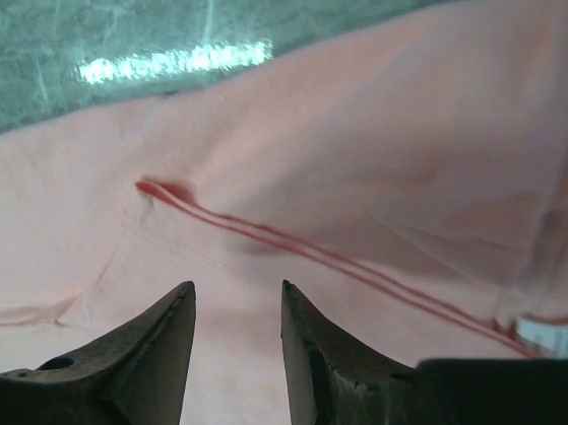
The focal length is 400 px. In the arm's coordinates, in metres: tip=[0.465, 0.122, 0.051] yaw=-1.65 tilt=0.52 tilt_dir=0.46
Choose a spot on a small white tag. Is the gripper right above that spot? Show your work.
Small white tag: at (549, 337)
Where the gripper would land: (260, 252)
Gap right in the picture ~ 0.120 m
Gap up in the picture ~ -0.024 m
Picture right, in the arm's axes = (cos(yaw), sin(yaw)) = (cos(-1.65), sin(-1.65)) = (-0.079, -0.997)
Picture up, in the arm's axes = (-sin(yaw), cos(yaw)) = (0.997, -0.079)
Move = gap right * picture right + gap up * picture up = 0.120 * (-0.079, -0.997) + (-0.024) * (0.997, -0.079) = (-0.033, -0.118) m
Goal = tip + move = (0.465, 0.122) + (-0.033, -0.118) = (0.432, 0.004) m
Distance to move = sqrt((-0.033)**2 + (-0.118)**2) = 0.123 m
Lined up (within 0.02 m)? 0.123 >= 0.02, so no
